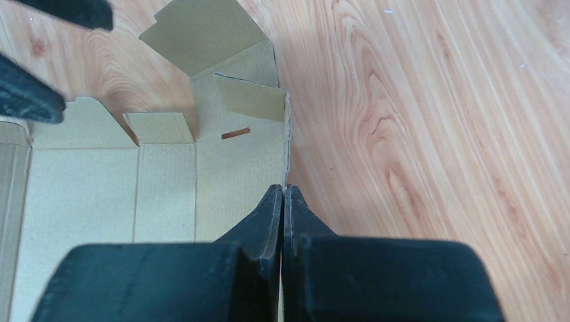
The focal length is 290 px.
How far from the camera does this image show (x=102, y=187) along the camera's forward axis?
0.234 m

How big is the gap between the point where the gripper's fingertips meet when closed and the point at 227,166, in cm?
9.4

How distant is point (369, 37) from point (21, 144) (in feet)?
0.992

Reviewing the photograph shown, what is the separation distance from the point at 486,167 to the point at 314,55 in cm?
17.5

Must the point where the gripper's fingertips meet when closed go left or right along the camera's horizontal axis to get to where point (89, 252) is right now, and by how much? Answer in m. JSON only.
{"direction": "left", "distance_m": 0.017}

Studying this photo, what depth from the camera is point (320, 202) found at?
0.240m

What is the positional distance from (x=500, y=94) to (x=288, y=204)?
0.788 feet

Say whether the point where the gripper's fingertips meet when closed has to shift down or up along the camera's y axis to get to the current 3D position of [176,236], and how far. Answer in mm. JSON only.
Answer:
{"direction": "down", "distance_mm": 44}

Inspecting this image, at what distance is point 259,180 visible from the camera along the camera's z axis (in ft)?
0.759

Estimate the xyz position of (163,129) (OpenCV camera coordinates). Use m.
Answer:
(-0.092, -0.023, 0.223)

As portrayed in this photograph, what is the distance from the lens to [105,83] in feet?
0.797

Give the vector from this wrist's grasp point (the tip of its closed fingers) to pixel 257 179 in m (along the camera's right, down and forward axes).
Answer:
(-0.014, -0.002, 0.082)

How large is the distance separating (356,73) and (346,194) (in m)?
0.103

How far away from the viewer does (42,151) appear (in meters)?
0.235

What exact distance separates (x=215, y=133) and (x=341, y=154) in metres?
0.106

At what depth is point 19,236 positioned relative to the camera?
0.745ft

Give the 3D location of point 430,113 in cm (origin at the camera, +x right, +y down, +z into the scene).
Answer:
(12.7, -3.9, 24.5)

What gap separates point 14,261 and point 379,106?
319mm

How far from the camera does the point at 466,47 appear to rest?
248 mm

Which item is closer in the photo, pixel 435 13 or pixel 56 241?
pixel 56 241

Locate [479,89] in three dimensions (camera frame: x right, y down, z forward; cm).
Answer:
(17.1, -6.0, 24.7)

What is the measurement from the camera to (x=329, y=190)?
24.1cm

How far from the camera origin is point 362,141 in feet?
0.799
